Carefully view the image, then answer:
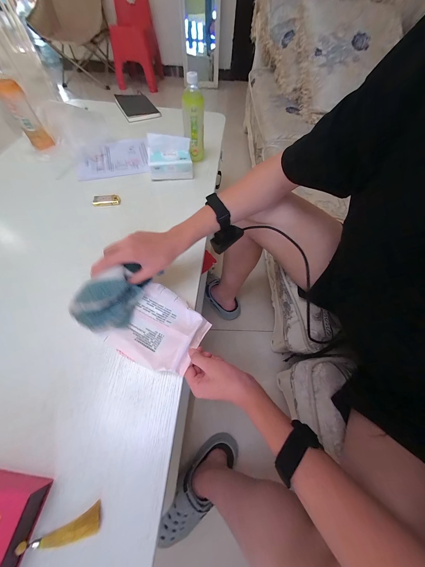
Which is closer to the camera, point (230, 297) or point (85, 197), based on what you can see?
point (85, 197)

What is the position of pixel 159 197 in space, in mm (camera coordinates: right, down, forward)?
(-177, -287, 647)

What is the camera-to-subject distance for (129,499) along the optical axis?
280 mm

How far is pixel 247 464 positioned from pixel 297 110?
1440 millimetres

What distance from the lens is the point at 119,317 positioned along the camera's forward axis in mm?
353

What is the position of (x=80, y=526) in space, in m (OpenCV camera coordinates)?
(-0.176, 0.323, 0.257)

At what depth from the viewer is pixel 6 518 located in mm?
234

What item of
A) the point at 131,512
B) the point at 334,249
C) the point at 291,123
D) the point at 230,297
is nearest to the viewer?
the point at 131,512

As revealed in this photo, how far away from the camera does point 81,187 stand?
1.923 feet

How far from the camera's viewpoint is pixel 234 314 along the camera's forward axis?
79.3 centimetres

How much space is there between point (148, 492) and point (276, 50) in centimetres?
192.7

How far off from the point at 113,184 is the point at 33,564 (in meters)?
0.770

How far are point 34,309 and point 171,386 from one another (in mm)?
566

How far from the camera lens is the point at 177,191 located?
0.645 metres

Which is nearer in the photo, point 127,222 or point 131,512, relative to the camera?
point 131,512

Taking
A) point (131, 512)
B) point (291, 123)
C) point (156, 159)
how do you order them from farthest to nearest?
1. point (291, 123)
2. point (156, 159)
3. point (131, 512)

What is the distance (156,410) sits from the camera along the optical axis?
1.087 ft

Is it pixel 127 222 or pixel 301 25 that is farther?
pixel 301 25

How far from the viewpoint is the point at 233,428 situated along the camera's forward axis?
0.691 m

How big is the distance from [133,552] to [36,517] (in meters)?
0.136

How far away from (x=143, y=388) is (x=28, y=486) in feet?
0.580

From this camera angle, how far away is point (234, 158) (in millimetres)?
1915

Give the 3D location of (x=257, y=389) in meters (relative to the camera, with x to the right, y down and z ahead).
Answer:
(0.067, 0.158, 0.287)
